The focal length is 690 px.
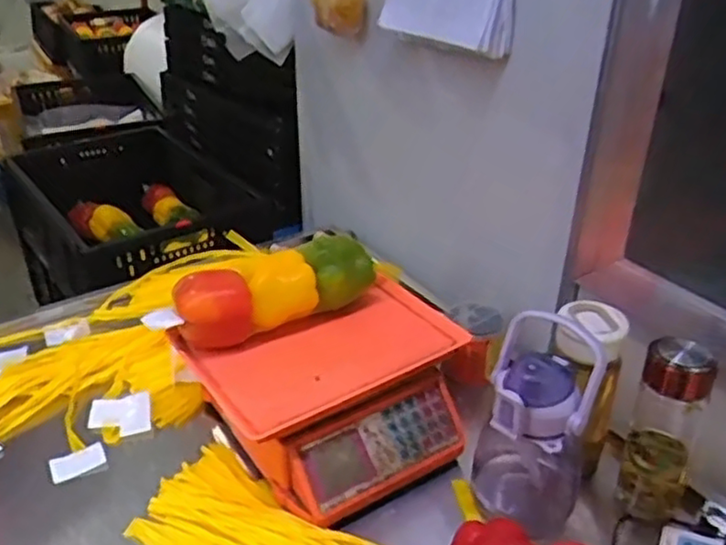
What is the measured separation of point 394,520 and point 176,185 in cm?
164.9

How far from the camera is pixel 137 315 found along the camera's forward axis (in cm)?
111.4

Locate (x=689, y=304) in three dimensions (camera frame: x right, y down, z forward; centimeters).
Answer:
(36.1, 3.5, 76.0)

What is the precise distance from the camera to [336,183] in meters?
1.568

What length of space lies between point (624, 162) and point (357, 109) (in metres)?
0.512

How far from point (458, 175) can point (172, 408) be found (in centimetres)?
67.4

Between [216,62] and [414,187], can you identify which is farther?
[216,62]

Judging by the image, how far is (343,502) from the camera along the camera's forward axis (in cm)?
74.6

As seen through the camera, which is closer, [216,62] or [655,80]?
[655,80]

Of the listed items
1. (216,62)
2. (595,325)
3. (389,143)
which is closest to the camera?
(595,325)

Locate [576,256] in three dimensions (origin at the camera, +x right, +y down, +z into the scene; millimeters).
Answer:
(407, -30, 1312)

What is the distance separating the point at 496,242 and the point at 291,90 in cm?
58.4

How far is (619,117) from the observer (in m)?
0.876

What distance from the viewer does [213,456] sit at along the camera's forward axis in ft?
2.767

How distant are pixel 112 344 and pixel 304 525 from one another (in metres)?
0.454

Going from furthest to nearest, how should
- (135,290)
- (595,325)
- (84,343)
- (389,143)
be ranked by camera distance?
(389,143) → (135,290) → (84,343) → (595,325)

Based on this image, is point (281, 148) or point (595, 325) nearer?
point (595, 325)

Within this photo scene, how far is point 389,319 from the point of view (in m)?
0.901

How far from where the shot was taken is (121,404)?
887 mm

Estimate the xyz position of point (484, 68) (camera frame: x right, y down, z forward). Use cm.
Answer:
(16.1, -27.1, 91.5)

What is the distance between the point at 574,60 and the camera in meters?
0.737

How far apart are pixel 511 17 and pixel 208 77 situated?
3.543 ft

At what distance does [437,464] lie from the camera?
80.2 cm
